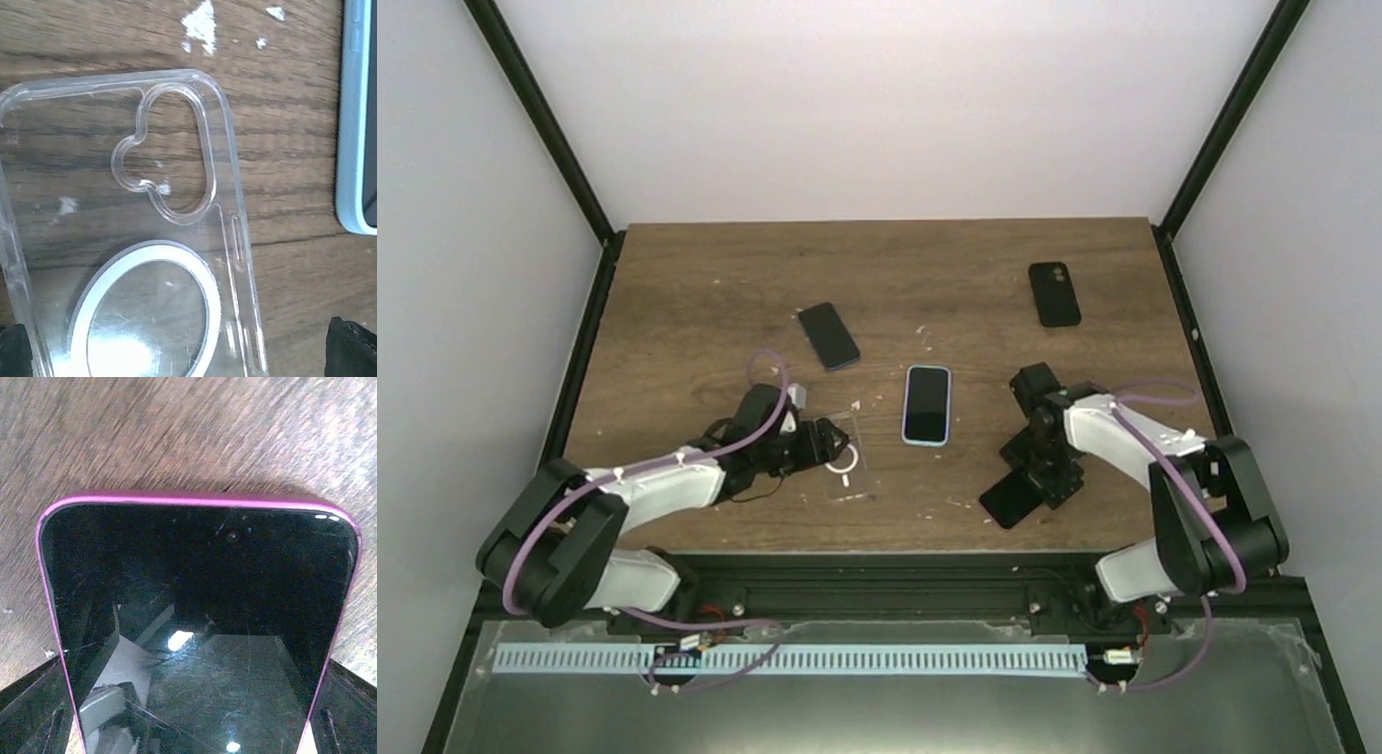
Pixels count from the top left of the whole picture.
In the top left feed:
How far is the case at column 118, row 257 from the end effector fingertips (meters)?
0.036 meters

